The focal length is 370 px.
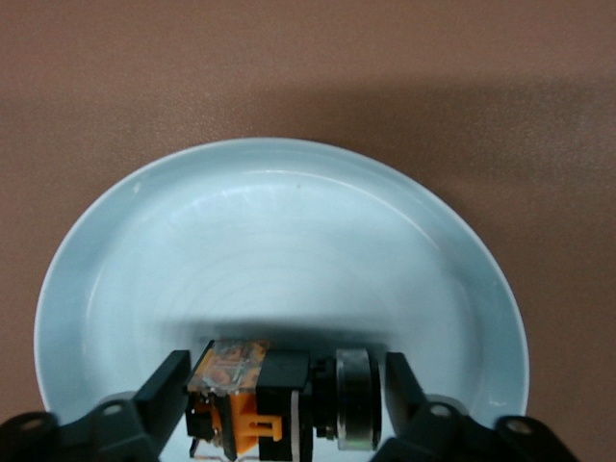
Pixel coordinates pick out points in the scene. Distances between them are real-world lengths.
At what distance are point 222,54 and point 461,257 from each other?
11.0 cm

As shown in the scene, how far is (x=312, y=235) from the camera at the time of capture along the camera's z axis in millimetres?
140

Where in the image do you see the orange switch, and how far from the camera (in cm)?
(261, 398), 12.3 cm

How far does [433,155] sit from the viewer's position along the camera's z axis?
0.439ft

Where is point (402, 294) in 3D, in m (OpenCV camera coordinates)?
(0.035, 0.023, 0.143)

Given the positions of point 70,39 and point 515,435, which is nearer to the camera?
point 515,435

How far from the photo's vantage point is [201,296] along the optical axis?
0.15m

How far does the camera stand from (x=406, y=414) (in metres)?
0.12

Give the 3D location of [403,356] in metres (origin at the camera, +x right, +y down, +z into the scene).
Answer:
(0.037, 0.048, 0.147)

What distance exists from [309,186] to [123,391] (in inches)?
4.76

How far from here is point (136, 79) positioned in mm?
135

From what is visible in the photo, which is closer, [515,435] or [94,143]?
[515,435]

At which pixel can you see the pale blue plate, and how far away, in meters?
[290, 221], 0.139 meters

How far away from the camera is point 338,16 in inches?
4.93

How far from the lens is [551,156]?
13.1 centimetres

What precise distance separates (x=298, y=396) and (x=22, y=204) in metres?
0.13

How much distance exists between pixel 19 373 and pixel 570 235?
0.24 meters

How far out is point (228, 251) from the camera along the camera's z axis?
0.474 ft

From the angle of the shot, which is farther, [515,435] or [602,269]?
[602,269]
